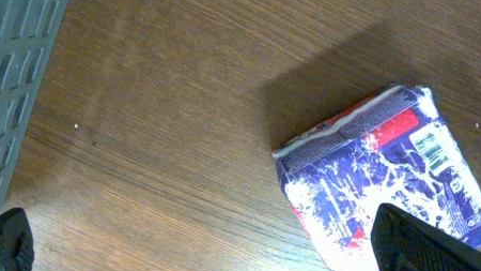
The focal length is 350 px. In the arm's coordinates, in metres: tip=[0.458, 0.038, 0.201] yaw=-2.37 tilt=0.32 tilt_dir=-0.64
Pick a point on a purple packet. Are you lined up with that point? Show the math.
Purple packet: pixel (396, 189)
Spot straight below the gripper: (217, 108)
Offset right in the image ≈ 0.115 m
Offset up in the image ≈ -0.037 m
Image right, in the arm's axes = (cos(yaw), sin(yaw)) = (cos(-2.37), sin(-2.37)) = (-0.717, -0.697)
Image up, in the arm's axes = (-sin(yaw), cos(yaw)) = (0.697, -0.717)
Move = offset right × image right + offset up × image up = 0.115 × (-0.717, -0.697) + (-0.037) × (0.697, -0.717) = (-0.108, -0.054) m
Target = tip + move = (0.458, 0.038) + (-0.108, -0.054) = (0.350, -0.016) m
Distance to move = √((-0.108)² + (-0.054)²) = 0.121 m
Lined up (within 0.02 m)? 0.121 ≥ 0.02, so no
